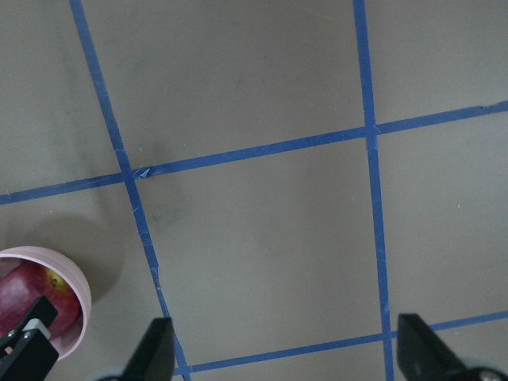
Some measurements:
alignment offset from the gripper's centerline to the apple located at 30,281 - left 21.7 centimeters / down 4.1 centimeters
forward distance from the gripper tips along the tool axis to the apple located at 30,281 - 16.6 centimeters
